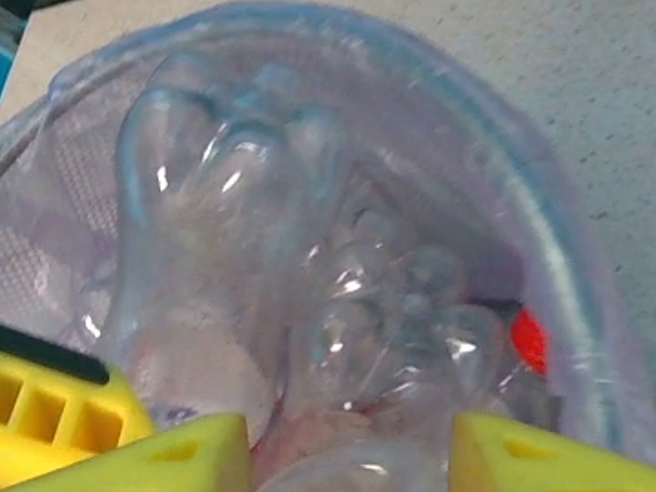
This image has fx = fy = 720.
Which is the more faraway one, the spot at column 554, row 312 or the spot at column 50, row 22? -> The spot at column 50, row 22 is the more distant one.
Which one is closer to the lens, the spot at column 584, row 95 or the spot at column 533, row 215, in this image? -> The spot at column 533, row 215, it seems.
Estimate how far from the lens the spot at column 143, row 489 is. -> It's roughly 7.3 cm from the lens.
